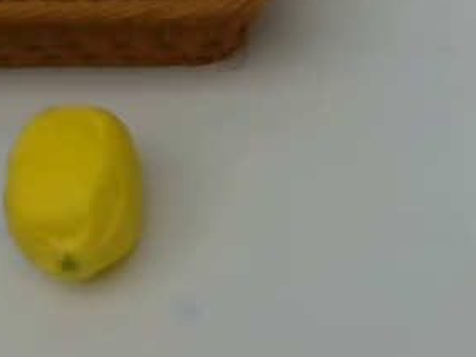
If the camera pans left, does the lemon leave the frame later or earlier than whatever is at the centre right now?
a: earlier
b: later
b
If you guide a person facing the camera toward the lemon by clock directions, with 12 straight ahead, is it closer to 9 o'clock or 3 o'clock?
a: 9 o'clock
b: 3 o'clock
b
